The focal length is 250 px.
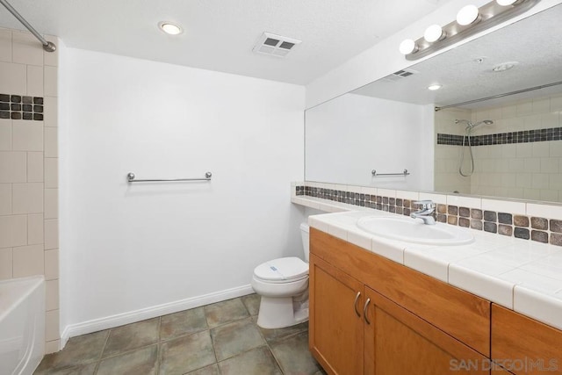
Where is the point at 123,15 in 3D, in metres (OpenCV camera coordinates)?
(-0.86, -0.94, 1.37)

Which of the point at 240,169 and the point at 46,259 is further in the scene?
the point at 240,169

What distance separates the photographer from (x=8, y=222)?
4.89 feet

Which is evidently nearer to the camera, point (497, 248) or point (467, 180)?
point (497, 248)

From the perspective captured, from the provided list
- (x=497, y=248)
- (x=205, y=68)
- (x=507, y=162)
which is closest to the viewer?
(x=497, y=248)

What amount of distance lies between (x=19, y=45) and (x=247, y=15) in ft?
4.53

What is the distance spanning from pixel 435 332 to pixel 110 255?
6.63ft

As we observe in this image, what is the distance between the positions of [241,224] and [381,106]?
148 cm

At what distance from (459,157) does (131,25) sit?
6.51 ft

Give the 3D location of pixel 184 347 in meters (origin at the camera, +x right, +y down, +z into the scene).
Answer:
(-0.62, 1.03, 1.61)

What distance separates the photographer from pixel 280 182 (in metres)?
2.40

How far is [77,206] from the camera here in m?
1.73

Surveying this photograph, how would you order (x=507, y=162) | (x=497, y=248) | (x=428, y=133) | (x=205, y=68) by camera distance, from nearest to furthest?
(x=497, y=248) → (x=507, y=162) → (x=428, y=133) → (x=205, y=68)

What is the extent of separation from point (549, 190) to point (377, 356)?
3.08ft

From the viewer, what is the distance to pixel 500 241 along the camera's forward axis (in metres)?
0.99

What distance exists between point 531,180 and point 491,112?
36cm

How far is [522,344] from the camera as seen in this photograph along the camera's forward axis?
0.59m

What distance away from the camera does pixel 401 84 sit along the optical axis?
5.27 ft

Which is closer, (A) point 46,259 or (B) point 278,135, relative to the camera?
(A) point 46,259

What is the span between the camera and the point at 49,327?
5.13 feet

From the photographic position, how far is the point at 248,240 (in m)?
2.28

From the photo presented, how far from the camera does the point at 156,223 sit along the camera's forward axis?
195 cm

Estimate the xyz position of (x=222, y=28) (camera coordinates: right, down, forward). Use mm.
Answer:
(-348, -947, 1490)
